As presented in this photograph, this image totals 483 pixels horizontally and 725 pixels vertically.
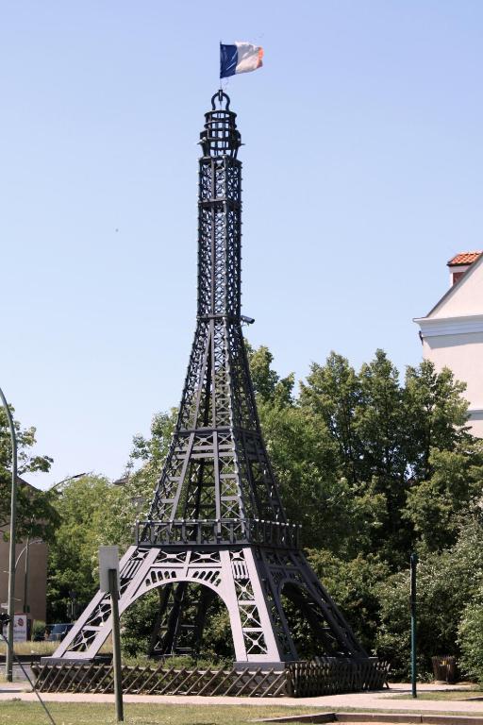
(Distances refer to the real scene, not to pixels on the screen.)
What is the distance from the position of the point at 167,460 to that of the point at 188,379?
2.69m

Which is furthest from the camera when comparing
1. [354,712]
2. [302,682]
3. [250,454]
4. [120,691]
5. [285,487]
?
[285,487]

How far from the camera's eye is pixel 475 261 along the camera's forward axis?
60.2 m

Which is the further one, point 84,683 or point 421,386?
point 421,386

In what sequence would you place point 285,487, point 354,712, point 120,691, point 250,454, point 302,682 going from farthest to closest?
point 285,487 > point 250,454 > point 302,682 > point 354,712 > point 120,691

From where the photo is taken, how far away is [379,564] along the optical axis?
1884 inches

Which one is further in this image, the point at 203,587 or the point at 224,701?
the point at 203,587

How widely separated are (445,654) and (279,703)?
14515mm

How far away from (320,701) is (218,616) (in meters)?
15.4

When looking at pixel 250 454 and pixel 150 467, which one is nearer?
pixel 250 454

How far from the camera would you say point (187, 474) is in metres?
42.4

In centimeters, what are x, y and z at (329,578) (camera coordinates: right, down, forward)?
(319, 780, 4553)

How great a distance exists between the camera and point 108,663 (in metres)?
34.5

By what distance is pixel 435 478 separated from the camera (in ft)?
172

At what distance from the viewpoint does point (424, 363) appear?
5769 cm

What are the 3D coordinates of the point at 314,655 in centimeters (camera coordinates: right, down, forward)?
(251, 1007, 4322)

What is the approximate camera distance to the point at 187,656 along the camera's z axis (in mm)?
38375

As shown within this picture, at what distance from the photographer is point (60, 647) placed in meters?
34.9

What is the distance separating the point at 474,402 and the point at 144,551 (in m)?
26.7

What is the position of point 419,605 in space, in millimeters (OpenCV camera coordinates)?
(5991, 8185, 42375)

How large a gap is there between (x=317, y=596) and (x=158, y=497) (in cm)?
567

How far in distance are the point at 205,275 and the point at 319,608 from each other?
35.8 feet

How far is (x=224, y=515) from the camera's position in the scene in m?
38.0
